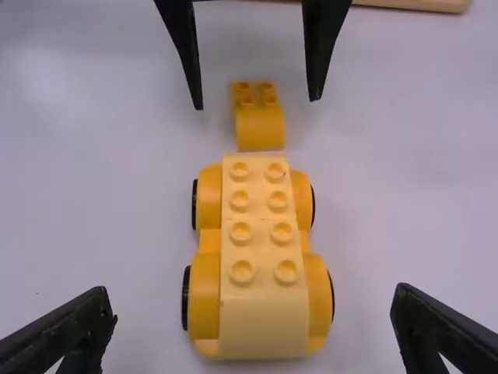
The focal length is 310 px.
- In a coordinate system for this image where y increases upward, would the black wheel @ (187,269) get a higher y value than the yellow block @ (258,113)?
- no
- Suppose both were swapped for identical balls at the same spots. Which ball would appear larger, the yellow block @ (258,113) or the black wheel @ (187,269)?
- the black wheel
